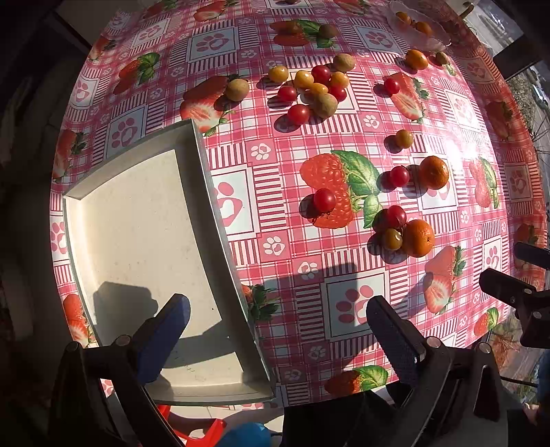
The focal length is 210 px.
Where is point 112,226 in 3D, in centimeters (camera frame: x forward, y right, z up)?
(20.2, -20.0, 1.0)

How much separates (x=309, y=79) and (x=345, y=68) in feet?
0.179

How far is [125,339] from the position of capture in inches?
2.51

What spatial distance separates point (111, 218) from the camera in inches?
7.94

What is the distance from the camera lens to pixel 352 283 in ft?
0.671

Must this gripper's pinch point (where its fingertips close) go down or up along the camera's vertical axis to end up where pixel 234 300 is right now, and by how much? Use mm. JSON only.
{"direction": "down", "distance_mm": 31}

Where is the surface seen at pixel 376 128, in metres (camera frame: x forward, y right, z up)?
(0.201, 0.114, 0.121)

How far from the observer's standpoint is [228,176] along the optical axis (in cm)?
20.5

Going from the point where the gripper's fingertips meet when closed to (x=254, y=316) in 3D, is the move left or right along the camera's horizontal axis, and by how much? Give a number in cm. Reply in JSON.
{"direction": "left", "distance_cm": 2.3}

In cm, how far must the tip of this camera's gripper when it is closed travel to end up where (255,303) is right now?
8.6

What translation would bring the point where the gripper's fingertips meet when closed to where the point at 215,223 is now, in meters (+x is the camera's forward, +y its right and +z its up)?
(0.041, -0.050, 0.044)

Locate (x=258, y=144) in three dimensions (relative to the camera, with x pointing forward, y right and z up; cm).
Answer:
(20.2, -1.9, 9.2)

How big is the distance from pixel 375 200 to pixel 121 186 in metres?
0.291

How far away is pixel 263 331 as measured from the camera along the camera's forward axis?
8.13 inches

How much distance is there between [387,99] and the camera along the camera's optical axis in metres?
0.200

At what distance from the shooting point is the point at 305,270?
205 mm

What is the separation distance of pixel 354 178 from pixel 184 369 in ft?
0.969

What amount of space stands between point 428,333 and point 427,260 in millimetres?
100

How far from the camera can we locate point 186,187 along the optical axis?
0.202m

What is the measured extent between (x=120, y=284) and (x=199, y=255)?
119 mm

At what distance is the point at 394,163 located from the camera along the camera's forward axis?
0.662 feet

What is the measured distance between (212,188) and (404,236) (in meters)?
0.193
